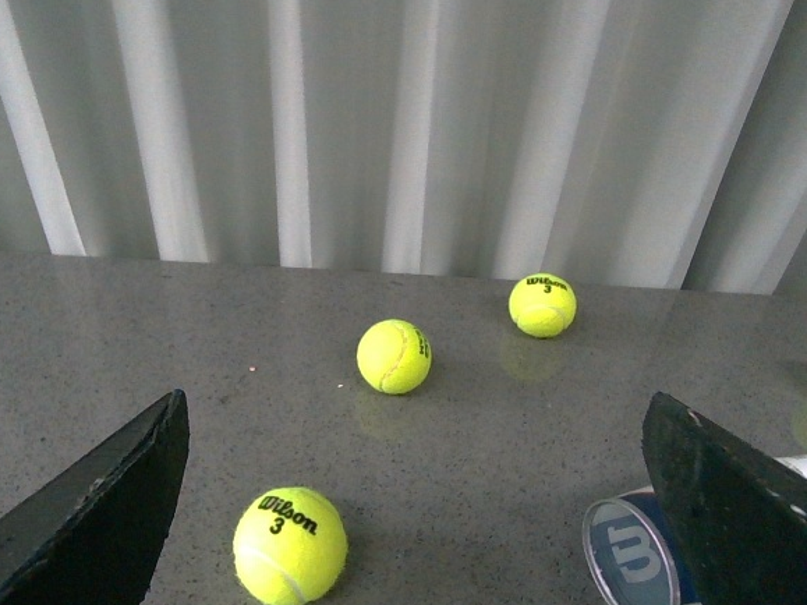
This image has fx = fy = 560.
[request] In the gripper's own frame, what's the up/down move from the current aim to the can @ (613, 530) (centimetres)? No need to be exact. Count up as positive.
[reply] -22
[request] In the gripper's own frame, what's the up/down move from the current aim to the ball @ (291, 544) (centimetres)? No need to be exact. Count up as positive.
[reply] -20
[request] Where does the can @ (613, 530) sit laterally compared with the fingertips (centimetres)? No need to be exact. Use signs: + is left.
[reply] -15
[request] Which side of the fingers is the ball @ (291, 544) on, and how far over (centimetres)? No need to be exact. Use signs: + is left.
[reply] 5
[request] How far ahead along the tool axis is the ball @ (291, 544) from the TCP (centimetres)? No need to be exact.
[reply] 12
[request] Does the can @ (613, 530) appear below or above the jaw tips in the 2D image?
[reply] Below
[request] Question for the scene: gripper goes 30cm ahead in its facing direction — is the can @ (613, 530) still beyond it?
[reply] No
